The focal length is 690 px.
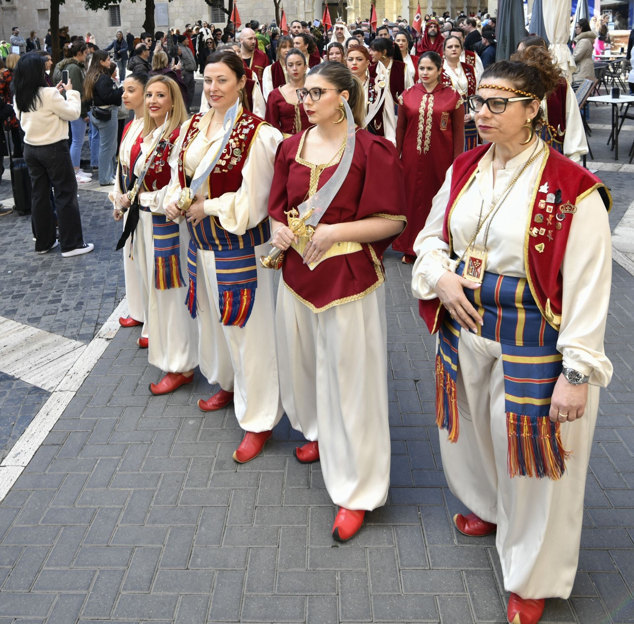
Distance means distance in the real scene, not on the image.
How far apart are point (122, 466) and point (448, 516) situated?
1831 millimetres

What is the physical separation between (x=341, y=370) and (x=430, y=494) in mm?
893

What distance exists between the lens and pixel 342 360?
127 inches

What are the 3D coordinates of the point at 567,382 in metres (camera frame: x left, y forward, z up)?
(-0.88, 2.42, -0.25)

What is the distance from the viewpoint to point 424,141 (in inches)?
263

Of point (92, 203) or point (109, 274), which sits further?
point (92, 203)

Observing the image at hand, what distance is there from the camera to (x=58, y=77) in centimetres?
1091

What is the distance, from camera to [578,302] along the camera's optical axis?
2375 millimetres

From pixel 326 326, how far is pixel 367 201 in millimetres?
620

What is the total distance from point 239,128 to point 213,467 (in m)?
1.87

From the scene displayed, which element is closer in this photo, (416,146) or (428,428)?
(428,428)

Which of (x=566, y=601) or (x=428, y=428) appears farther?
(x=428, y=428)

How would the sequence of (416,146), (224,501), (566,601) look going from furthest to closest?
(416,146)
(224,501)
(566,601)

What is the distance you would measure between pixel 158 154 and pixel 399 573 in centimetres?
291

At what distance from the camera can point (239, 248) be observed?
3.84 m

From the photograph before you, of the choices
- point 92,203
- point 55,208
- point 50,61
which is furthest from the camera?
point 50,61

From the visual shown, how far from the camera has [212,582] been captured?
3.04 meters

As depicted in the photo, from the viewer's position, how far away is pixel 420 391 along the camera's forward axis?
461 cm

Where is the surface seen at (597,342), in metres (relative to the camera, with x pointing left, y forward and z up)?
(-0.97, 2.38, -0.11)

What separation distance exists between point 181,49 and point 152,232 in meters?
12.4

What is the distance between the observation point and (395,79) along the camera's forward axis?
8.95 metres

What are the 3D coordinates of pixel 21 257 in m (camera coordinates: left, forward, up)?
(3.40, 7.91, 0.62)

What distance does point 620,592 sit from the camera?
290 cm
